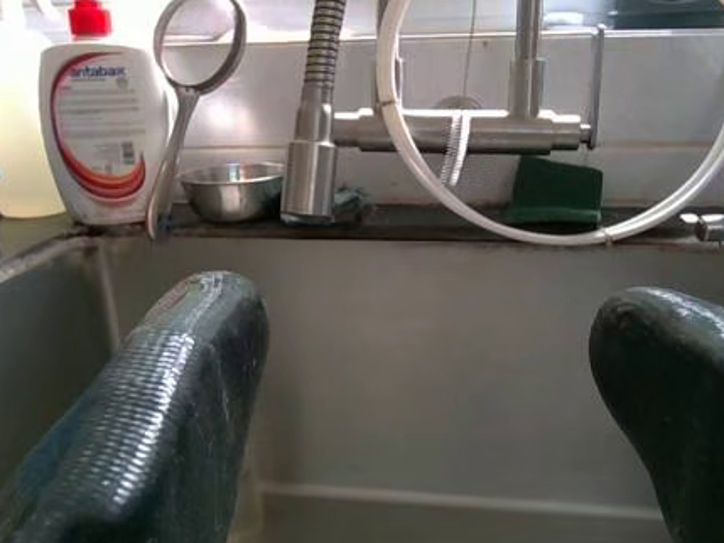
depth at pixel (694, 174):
0.440 metres
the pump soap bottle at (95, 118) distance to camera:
0.488 metres
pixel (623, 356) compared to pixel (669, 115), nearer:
Pixel (623, 356)
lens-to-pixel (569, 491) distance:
0.512 metres
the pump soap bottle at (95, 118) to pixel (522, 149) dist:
0.303 metres
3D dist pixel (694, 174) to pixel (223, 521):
0.443 metres
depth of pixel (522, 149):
0.454 metres
